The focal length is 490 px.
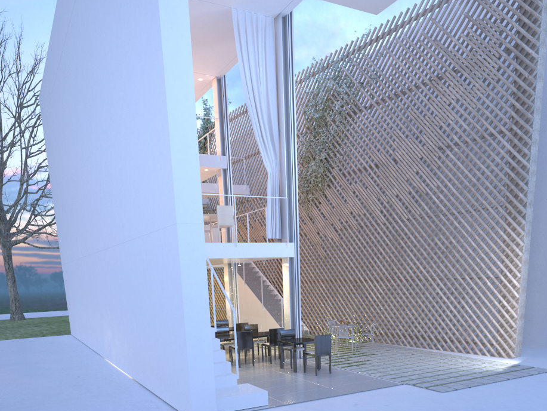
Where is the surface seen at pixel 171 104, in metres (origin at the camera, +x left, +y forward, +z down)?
(0.65, 3.60, -0.59)

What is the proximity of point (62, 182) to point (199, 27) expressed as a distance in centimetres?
359

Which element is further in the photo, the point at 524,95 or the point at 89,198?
the point at 89,198

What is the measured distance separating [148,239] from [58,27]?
4367 mm

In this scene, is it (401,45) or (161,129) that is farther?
(401,45)

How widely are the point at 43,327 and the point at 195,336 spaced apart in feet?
33.6

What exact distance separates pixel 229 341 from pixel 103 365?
5.31 ft

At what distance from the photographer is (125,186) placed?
475cm

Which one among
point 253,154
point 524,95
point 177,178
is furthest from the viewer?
point 253,154

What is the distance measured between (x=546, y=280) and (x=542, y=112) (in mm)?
1991

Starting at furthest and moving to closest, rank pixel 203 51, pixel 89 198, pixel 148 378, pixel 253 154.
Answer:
pixel 253 154 > pixel 203 51 > pixel 89 198 > pixel 148 378

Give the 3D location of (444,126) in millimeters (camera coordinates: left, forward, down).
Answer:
(-2041, 6578, -861)

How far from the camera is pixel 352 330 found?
6.46 metres

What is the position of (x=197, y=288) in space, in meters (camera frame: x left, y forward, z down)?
(0.53, 3.49, 0.55)

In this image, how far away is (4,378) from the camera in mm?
5347

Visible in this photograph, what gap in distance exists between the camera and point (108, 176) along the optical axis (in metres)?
5.40

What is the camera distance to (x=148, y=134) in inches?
157

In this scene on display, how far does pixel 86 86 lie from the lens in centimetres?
605

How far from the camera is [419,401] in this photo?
3.67 meters

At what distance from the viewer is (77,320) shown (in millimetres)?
8739

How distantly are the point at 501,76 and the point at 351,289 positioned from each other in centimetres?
325

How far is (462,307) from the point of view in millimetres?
6065

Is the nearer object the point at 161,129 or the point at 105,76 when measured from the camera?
the point at 161,129
